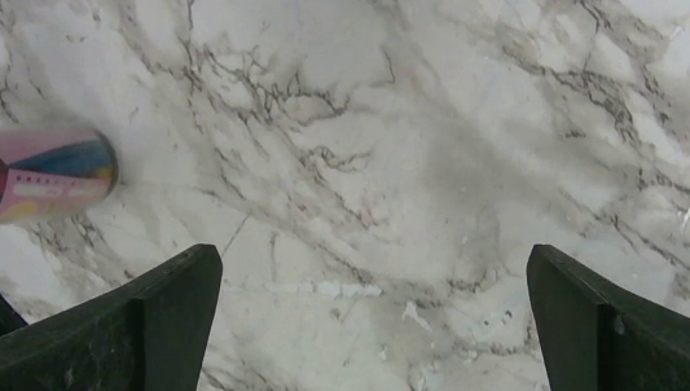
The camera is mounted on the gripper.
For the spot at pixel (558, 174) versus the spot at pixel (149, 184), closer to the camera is the spot at pixel (558, 174).
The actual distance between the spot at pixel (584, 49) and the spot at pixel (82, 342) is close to 21.5 centimetres.
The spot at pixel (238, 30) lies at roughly 27.8 centimetres from the camera.
